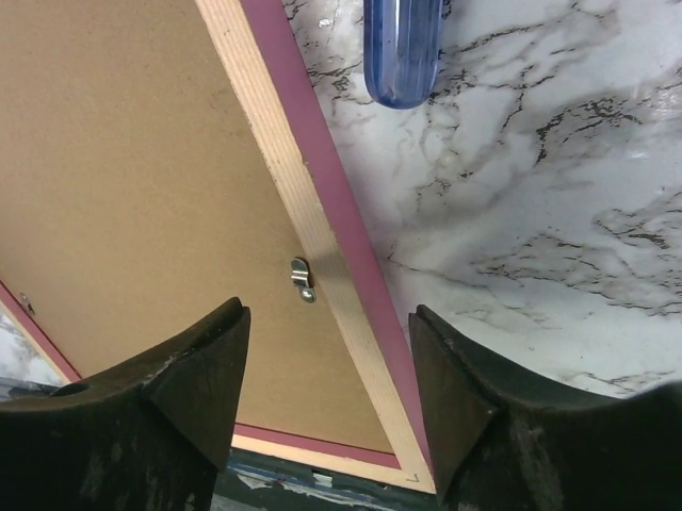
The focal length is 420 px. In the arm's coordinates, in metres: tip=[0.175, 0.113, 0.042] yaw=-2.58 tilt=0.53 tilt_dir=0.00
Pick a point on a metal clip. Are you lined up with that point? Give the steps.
Metal clip: pixel (302, 281)
Spot straight below the gripper: (342, 294)
Offset right in the picture: about -0.023 m
Offset up in the picture: about -0.006 m (measured in the arm's xy plane; from this camera angle, the point appears above the landing spot)
Picture right, in the arm's axes = (cos(yaw), sin(yaw)) = (cos(-2.58), sin(-2.58)) = (-0.846, -0.533)
Picture up, in the arm's axes = (-sin(yaw), cos(yaw)) = (0.533, -0.846)
Move = offset right * picture right + offset up * picture up = -0.023 * (-0.846, -0.533) + (-0.006) * (0.533, -0.846) = (0.016, 0.017) m
Target = tip + move = (0.175, 0.113) + (0.016, 0.017) = (0.191, 0.130) m
Distance to move = sqrt(0.016^2 + 0.017^2) = 0.023 m
Lined up (within 0.02 m)? 0.023 >= 0.02, so no
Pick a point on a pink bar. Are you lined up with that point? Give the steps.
Pink bar: pixel (335, 197)
Spot straight below the gripper: (342, 294)
Offset right in the picture: about -0.006 m
Offset up in the picture: about 0.036 m
Picture right, in the arm's axes = (cos(yaw), sin(yaw)) = (cos(-2.58), sin(-2.58)) = (-0.846, -0.533)
Picture up, in the arm's axes = (-sin(yaw), cos(yaw)) = (0.533, -0.846)
Move = offset right * picture right + offset up * picture up = -0.006 * (-0.846, -0.533) + 0.036 * (0.533, -0.846) = (0.024, -0.027) m
Target = tip + move = (0.175, 0.113) + (0.024, -0.027) = (0.199, 0.086) m
Distance to move = sqrt(0.024^2 + (-0.027)^2) = 0.036 m
Lined up (within 0.02 m)? 0.036 >= 0.02, so no
